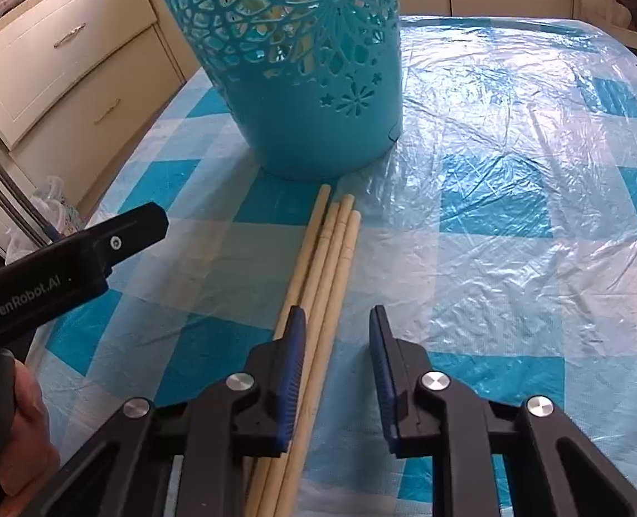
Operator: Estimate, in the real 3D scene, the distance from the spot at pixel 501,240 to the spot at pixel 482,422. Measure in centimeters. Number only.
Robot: 9.7
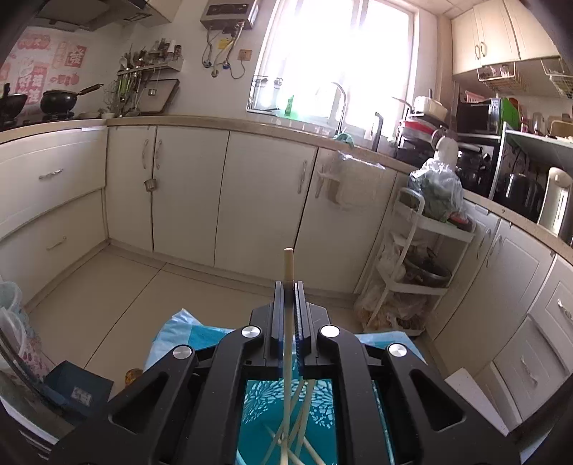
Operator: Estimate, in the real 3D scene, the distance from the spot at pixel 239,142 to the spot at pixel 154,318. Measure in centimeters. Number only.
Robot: 82.0
